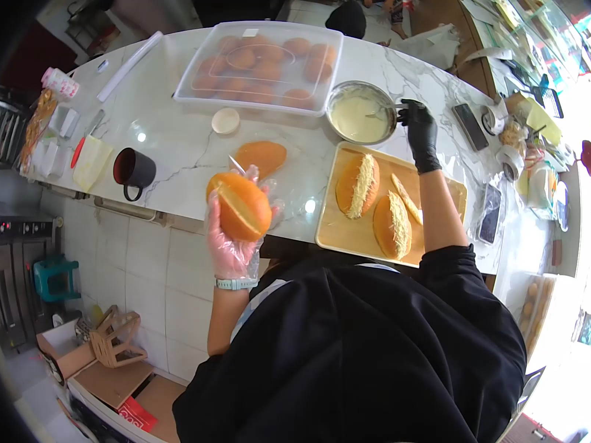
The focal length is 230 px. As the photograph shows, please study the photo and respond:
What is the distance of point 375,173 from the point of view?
0.440 m

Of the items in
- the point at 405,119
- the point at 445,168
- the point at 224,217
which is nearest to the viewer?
the point at 224,217

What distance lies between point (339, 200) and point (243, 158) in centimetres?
22.1

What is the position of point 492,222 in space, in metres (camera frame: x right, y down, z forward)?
(0.537, -0.003, 0.450)

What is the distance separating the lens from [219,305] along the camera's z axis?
355 millimetres

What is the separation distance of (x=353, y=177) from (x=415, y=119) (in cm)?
17.0

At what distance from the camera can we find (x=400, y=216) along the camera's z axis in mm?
428

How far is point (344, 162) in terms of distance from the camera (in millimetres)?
453

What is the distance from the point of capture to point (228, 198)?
0.340 meters

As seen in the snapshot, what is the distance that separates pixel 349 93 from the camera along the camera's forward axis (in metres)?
0.462

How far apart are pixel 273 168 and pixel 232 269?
233 mm

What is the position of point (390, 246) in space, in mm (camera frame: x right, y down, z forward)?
(194, 51, 438)

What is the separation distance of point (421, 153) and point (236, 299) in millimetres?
404

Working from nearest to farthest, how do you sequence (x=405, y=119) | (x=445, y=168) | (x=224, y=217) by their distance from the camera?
(x=224, y=217), (x=405, y=119), (x=445, y=168)

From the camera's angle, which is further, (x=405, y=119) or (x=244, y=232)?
(x=405, y=119)

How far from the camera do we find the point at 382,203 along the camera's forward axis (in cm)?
44.6

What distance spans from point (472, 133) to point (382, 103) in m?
0.297

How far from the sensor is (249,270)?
1.182 feet

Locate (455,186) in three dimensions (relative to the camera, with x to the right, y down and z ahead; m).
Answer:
(0.381, -0.087, 0.443)

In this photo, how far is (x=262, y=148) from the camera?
46.5cm

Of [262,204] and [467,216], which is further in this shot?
[467,216]

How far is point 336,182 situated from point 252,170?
0.177m
